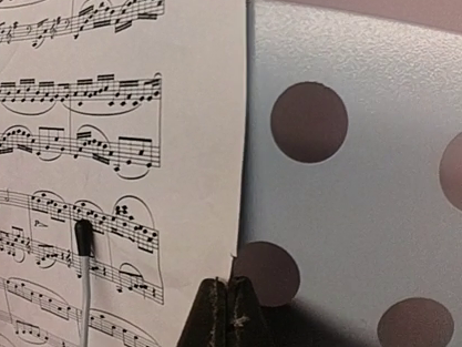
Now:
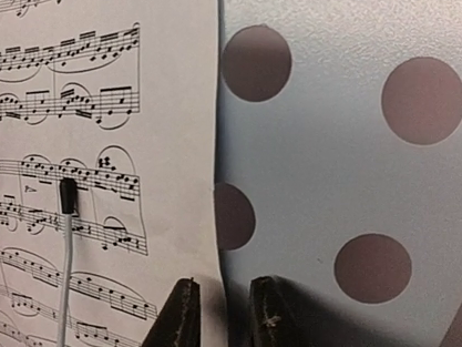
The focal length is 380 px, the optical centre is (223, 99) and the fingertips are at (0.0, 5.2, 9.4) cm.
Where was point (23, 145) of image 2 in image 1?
[35, 180]
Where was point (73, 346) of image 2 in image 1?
out of view
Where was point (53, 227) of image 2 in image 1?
[65, 264]
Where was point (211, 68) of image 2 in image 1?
[237, 132]
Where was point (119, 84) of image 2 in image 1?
[138, 135]
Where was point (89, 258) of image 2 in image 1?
[102, 297]
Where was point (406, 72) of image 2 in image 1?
out of view
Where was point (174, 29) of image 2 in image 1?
[197, 82]
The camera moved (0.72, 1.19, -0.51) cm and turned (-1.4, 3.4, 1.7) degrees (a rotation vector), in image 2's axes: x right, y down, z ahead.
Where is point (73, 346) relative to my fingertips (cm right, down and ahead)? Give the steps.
In image 1: out of view, so can't triangulate
Estimated depth: about 13.2 cm
Right of the camera: about -6.5 cm
Down from the camera: about 10.7 cm
Offset = (right, down, depth) - fingertips = (-6.5, 10.7, 13.2) - (0.0, 5.2, 9.4) = (-6.5, 5.5, 3.8) cm
Is that point where the fingertips would close? no
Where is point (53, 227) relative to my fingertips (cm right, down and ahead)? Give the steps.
In image 1: (65, 264)
Lens distortion: too large to triangulate
Estimated depth: about 12.8 cm
Right of the camera: about -6.4 cm
Down from the camera: about 4.8 cm
Offset = (right, down, depth) - fingertips = (-6.4, 4.8, 12.8) - (0.0, 5.2, 9.4) = (-6.4, -0.4, 3.4) cm
Is that point where the fingertips would close? no
